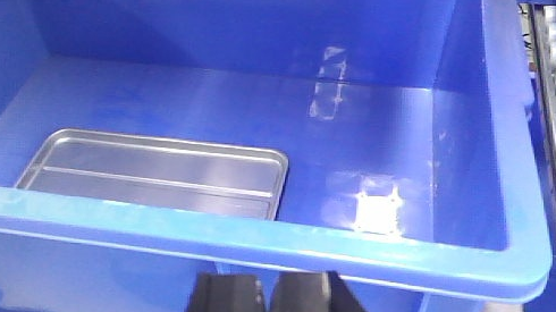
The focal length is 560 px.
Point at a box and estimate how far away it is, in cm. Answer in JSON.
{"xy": [237, 233], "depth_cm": 25.4}
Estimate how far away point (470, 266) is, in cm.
23.6
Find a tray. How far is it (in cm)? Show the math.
Position in the image: (157, 175)
Edges: (34, 158), (283, 186)
Size in pixels = sqrt((283 - 34)^2 + (186 - 158)^2) = 251 px
Actual size ≈ 23.9 cm
Depth = focal length * actual size / size in pixels = 560 * 23.9 / 251 = 53.3 cm
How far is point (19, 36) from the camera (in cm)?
58.7
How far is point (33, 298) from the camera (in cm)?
37.2
